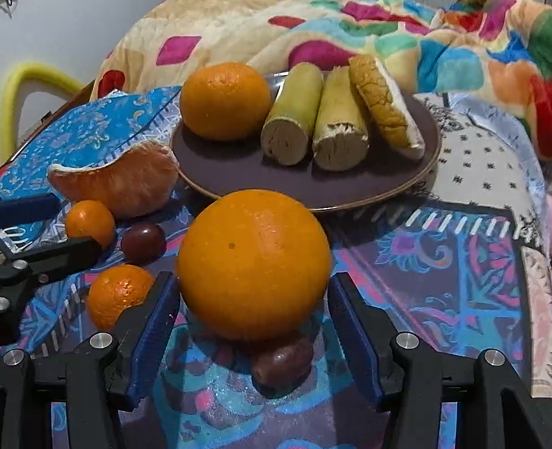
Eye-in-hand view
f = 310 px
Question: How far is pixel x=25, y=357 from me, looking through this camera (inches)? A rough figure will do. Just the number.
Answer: 2

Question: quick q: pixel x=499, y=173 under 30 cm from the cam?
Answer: Yes.

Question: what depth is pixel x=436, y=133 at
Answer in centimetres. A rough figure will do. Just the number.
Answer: 19

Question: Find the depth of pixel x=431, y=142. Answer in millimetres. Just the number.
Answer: 182

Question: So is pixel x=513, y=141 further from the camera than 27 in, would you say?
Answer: No.

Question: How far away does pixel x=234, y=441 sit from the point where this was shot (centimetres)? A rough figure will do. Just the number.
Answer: 10

